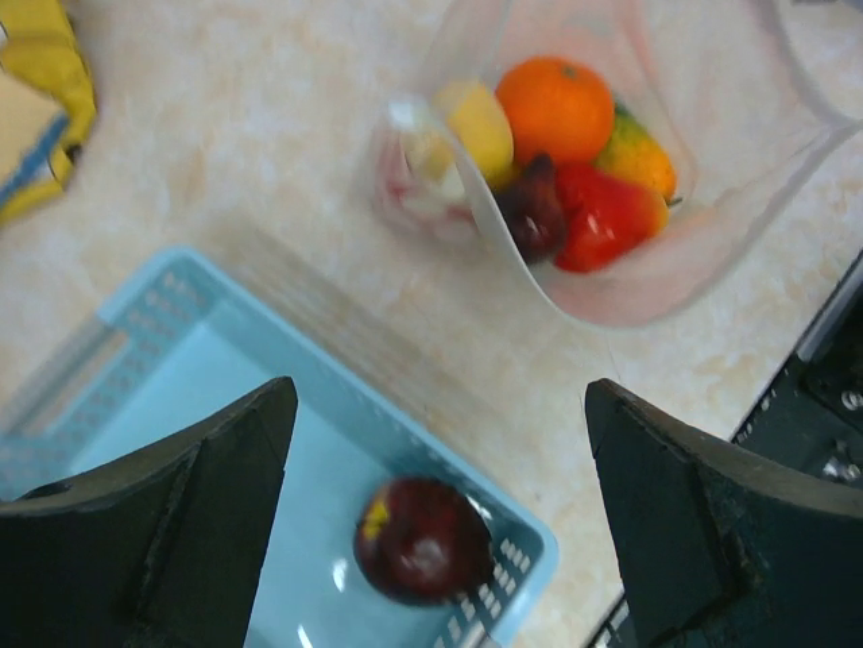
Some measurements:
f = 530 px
If the gripper needs to reach the dark red fruit at (529, 205), does it go right or left from the camera's viewpoint?
right
When a scanner sweeps this picture from top to bottom, does it reach the dark maroon apple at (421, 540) later than the dark red fruit at (529, 205)?
yes
